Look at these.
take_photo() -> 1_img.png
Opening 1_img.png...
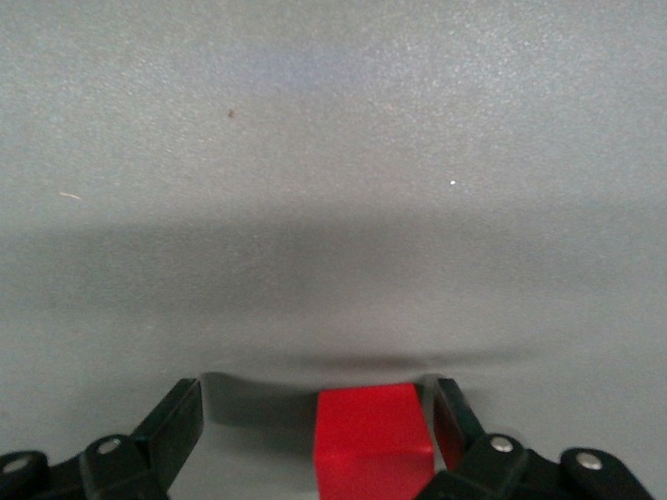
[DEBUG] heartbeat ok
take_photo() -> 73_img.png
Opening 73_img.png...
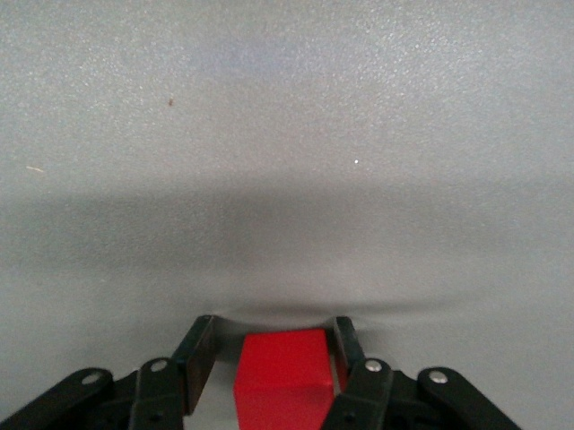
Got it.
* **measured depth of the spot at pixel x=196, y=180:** 14 cm
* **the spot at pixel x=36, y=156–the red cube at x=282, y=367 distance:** 13 cm
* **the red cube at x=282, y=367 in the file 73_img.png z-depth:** 13 cm
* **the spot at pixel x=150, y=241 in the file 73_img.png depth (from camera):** 15 cm
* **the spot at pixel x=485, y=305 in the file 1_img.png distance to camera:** 15 cm
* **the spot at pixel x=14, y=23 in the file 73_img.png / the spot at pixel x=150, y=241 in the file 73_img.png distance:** 10 cm
